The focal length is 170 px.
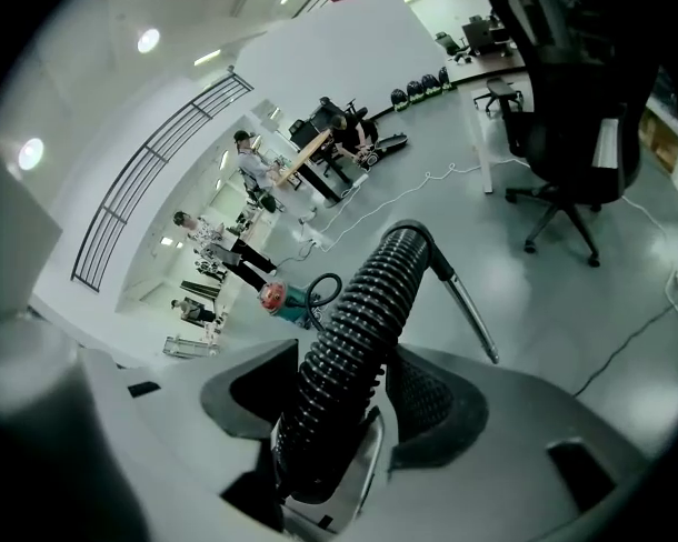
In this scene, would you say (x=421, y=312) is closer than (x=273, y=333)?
Yes

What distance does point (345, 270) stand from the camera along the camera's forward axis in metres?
1.538

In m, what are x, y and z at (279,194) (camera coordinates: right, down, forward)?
(-0.846, -1.076, 2.183)

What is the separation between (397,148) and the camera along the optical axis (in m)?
1.866

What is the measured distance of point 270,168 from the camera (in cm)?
193.6

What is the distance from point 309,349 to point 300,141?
372.3cm

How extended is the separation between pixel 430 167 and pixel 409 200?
46.1 cm

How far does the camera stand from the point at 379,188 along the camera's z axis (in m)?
1.747

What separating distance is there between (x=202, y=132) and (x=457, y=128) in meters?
4.892

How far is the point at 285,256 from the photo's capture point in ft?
8.692

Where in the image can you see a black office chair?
(572, 118)

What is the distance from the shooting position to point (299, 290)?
5.102ft

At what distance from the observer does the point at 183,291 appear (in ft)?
19.926

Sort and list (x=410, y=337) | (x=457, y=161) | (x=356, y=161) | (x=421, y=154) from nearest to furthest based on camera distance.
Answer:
1. (x=410, y=337)
2. (x=457, y=161)
3. (x=421, y=154)
4. (x=356, y=161)

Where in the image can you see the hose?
(346,355)

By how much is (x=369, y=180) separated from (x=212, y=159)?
446.6 cm

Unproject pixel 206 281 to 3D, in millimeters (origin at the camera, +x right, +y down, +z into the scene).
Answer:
(-6442, 580, 6961)

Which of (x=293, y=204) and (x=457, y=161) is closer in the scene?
(x=457, y=161)

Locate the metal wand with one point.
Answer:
(468, 303)

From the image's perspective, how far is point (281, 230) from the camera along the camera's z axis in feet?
11.260
